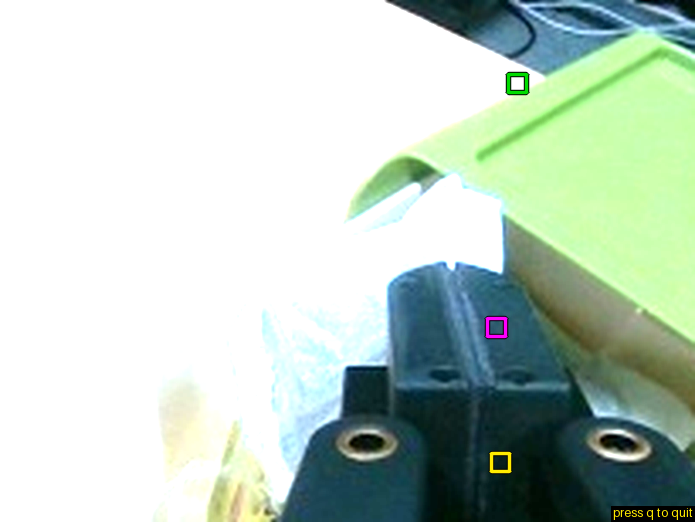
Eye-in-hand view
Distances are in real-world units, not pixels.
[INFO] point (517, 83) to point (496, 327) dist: 40.4 centimeters
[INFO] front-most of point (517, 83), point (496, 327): Point (496, 327)
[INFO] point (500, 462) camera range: 8.0 centimeters
